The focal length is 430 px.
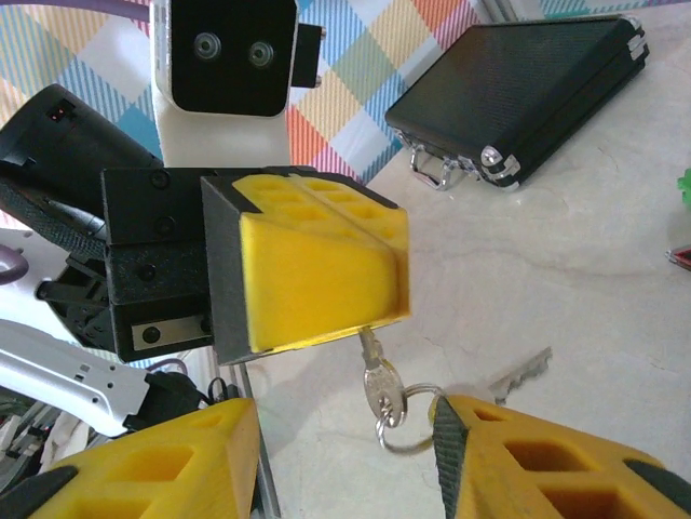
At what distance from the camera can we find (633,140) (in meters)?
0.411

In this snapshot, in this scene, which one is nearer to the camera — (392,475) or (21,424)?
(392,475)

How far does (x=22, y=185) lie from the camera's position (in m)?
0.180

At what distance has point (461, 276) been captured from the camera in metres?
0.455

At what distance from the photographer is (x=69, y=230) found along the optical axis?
19.4 centimetres

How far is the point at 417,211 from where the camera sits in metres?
0.581

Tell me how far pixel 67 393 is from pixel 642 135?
0.605 m

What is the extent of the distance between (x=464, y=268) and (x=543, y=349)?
13.3cm

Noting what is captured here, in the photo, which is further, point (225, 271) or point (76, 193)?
point (76, 193)

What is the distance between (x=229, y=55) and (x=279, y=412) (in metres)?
0.461

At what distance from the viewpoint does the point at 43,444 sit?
1.077 m

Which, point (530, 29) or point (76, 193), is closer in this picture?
point (76, 193)

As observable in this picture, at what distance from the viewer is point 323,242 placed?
9.4 cm

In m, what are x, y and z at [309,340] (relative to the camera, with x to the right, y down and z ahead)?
(-0.007, 0.018, 0.099)

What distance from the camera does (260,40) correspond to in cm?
14.1

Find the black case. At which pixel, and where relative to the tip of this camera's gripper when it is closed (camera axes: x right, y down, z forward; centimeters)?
[517,91], offset (19.8, -22.5, 38.1)

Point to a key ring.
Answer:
[405, 427]

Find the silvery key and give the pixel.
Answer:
(379, 381)

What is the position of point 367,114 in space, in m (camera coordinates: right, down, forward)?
(0.049, -0.263, 0.760)

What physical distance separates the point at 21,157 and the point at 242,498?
6.80 inches
